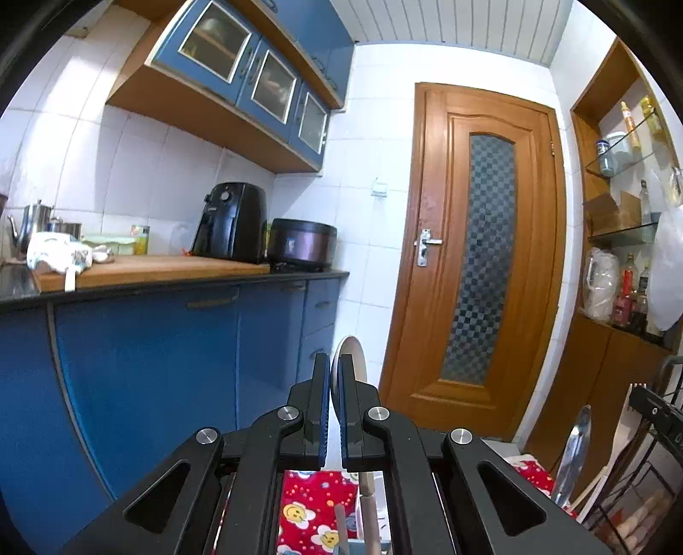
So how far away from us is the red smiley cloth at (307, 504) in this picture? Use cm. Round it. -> 26 centimeters
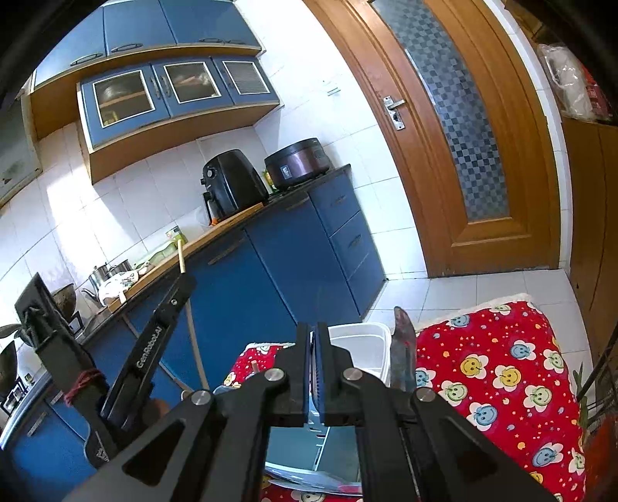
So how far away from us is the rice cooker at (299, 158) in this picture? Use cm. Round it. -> 106 centimeters
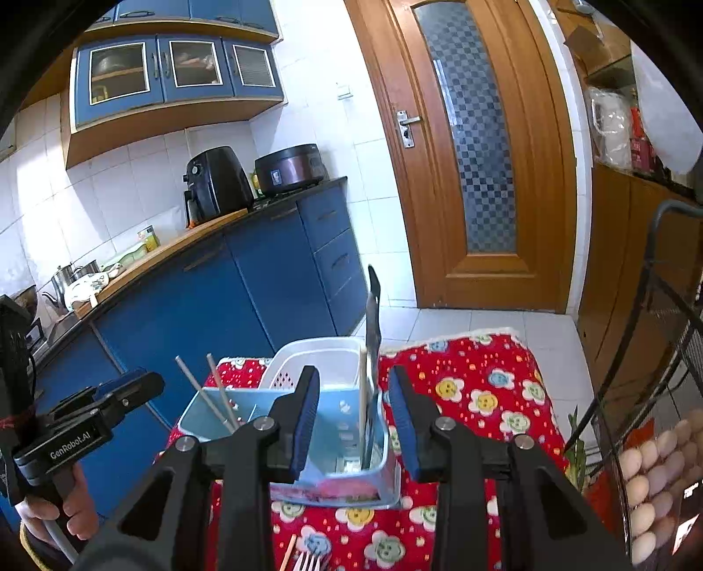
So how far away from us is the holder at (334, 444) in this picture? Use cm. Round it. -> 25 centimeters
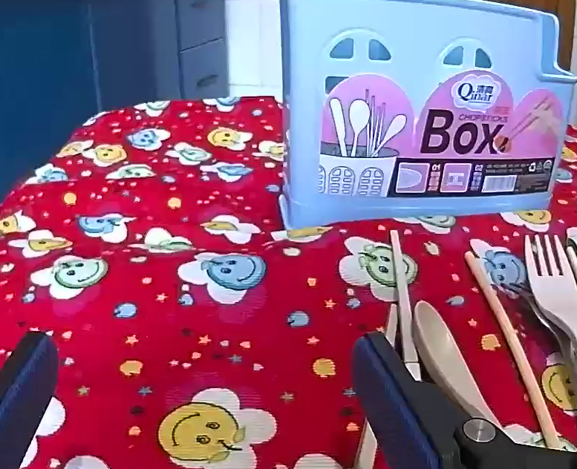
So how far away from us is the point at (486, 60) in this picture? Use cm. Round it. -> 22 centimeters
